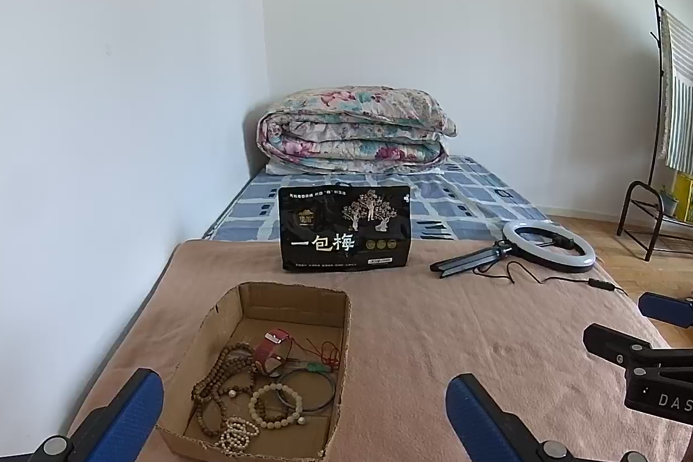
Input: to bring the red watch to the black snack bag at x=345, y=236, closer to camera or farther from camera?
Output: Farther.
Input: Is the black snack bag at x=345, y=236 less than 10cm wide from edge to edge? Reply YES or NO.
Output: NO.
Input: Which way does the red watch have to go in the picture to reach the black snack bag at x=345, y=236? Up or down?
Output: Up.
